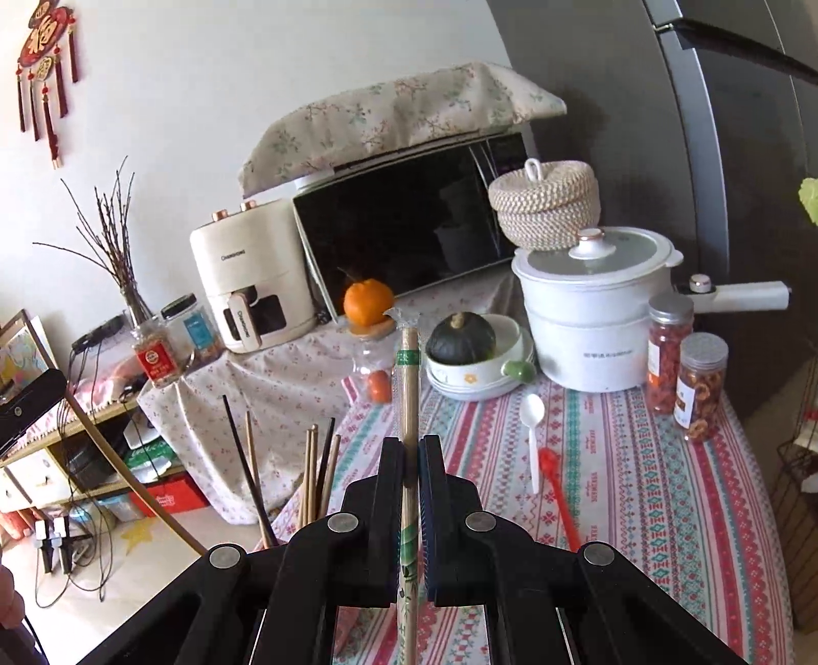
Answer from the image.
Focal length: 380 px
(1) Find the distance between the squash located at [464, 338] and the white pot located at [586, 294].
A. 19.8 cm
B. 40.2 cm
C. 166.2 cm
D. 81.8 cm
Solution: A
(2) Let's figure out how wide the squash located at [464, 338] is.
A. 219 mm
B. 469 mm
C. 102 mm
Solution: C
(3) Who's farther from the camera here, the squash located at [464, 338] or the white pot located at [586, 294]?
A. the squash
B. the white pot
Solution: A
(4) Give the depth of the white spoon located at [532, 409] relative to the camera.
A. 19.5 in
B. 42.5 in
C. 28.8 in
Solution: A
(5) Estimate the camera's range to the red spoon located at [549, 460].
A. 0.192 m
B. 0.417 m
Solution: B
